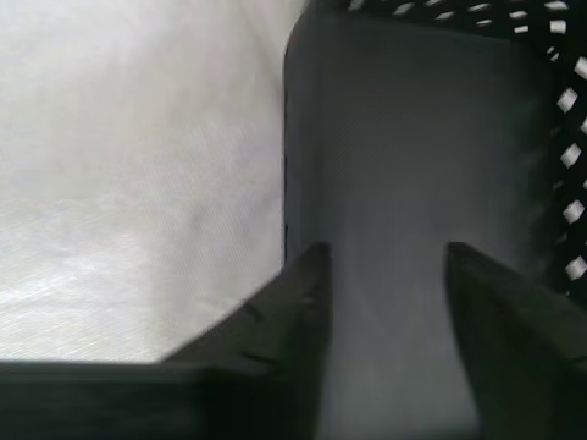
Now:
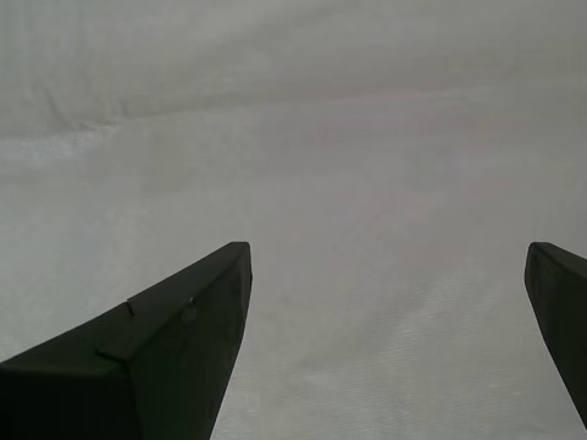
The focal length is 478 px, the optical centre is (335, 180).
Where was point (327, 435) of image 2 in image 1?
out of view
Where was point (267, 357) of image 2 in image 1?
out of view
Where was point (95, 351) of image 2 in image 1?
on the gripper
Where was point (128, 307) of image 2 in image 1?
on the gripper
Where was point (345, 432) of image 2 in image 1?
out of view
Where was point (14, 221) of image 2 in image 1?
out of view
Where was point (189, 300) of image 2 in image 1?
on the gripper
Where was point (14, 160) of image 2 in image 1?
out of view
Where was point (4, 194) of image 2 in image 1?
out of view
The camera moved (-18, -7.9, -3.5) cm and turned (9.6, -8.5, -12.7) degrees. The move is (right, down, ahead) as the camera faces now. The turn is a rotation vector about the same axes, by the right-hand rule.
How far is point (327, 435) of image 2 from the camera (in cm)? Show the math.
In image 1: out of view, so can't triangulate
Depth ≈ 22.0 cm
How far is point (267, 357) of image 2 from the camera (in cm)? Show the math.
In image 1: out of view, so can't triangulate
Depth ≈ 22.5 cm
